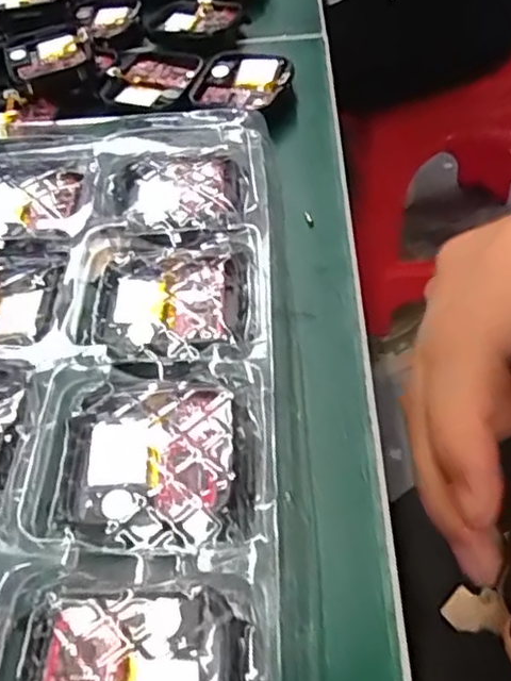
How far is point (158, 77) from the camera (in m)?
0.286
